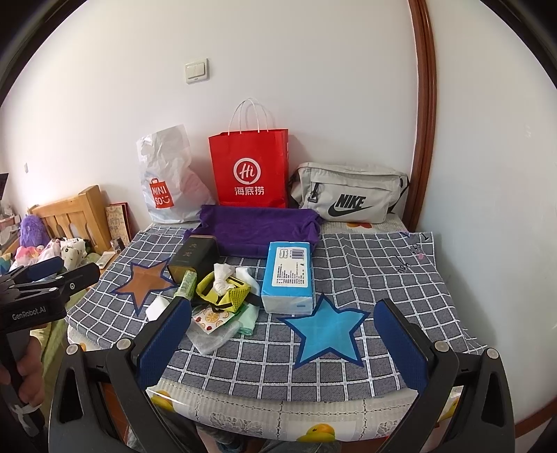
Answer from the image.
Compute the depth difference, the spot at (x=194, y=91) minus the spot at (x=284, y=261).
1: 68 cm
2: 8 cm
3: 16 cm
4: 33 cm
3
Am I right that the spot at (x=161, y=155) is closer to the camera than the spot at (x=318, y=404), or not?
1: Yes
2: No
2
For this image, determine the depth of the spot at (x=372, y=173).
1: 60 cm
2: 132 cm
1
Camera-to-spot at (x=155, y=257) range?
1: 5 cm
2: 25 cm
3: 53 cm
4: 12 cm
3
